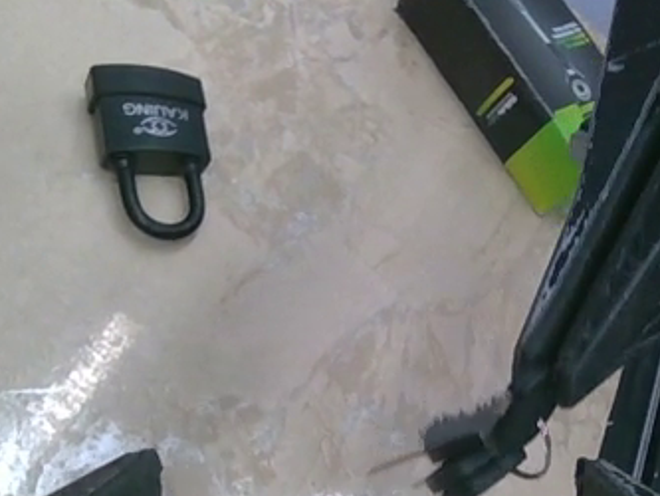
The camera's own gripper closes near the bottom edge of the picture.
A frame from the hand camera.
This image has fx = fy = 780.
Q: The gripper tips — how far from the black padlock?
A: The straight-line distance between the gripper tips and the black padlock is 293 mm.
